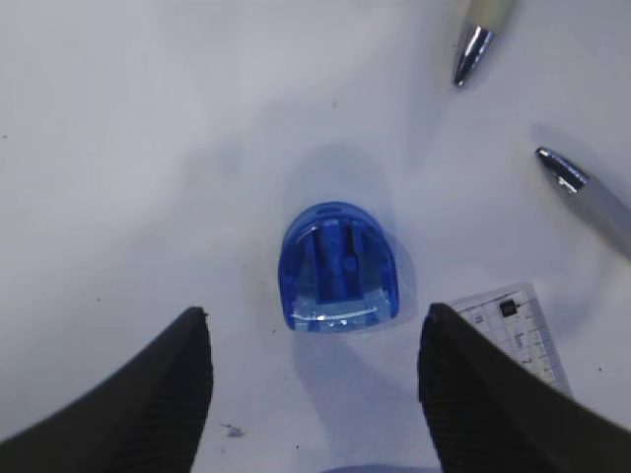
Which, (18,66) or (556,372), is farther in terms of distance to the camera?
(556,372)

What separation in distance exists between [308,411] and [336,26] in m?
0.131

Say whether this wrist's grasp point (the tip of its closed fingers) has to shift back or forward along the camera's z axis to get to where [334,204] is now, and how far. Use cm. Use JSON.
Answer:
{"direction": "forward", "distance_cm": 3.3}

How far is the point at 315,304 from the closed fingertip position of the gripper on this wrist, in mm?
29

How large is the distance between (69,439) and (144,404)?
0.012 meters

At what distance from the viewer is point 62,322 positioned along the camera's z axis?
0.552 feet

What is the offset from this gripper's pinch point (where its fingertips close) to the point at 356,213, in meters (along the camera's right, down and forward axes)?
(0.013, -0.027, 0.025)

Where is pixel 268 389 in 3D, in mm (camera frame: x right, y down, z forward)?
(-17, 61, 173)

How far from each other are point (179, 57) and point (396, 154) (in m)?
0.073

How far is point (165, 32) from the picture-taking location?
14.7 cm

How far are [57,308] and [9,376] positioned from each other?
33 millimetres

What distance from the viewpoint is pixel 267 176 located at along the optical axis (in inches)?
6.14

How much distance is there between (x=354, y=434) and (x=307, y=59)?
13.1 cm

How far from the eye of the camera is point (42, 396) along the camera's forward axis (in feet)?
0.574

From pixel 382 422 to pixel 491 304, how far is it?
0.058 meters

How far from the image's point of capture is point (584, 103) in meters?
0.151

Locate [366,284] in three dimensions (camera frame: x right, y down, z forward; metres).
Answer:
(0.015, 0.020, 0.146)

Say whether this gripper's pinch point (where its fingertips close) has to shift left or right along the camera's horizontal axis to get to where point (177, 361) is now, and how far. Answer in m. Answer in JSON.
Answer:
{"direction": "left", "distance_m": 0.025}

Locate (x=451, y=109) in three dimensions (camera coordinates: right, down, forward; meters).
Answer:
(0.042, -0.034, 0.151)

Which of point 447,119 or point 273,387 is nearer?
point 447,119

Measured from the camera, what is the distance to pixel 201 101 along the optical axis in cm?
15.1

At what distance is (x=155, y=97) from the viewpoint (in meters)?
0.151

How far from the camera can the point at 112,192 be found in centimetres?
15.8

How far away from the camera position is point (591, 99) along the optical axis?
0.150m
